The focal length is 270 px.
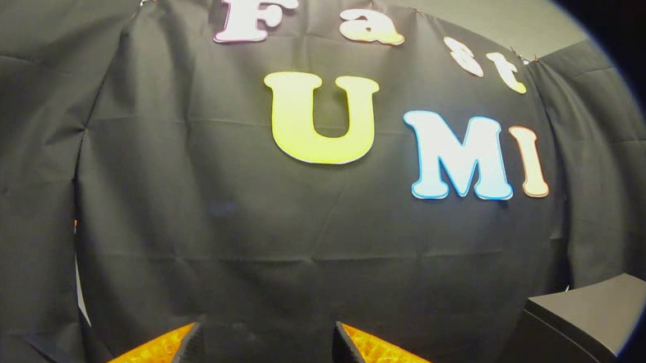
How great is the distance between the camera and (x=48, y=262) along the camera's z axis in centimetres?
32.3

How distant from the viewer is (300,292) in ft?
2.04

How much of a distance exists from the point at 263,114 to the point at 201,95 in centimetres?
18.1

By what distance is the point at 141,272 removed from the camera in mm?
495

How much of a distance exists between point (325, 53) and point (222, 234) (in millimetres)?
699

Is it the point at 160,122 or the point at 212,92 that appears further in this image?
the point at 212,92

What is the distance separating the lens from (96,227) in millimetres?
461

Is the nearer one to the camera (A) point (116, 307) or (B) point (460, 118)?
(A) point (116, 307)

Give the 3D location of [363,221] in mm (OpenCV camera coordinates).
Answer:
(109, 116, 696)

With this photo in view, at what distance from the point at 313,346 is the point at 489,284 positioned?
1.944ft

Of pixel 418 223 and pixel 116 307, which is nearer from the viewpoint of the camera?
pixel 116 307

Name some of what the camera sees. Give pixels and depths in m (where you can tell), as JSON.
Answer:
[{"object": "raised washing machine lid", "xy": [578, 323]}, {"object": "booth wall", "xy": [266, 248], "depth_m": 0.628}]

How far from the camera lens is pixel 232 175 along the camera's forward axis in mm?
642

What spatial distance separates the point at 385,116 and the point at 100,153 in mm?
782

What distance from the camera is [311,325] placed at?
23.91 inches

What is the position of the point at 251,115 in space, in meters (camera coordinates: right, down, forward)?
(-0.183, -0.211, 0.694)

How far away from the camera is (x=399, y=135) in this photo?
760 millimetres

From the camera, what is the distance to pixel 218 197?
24.43 inches
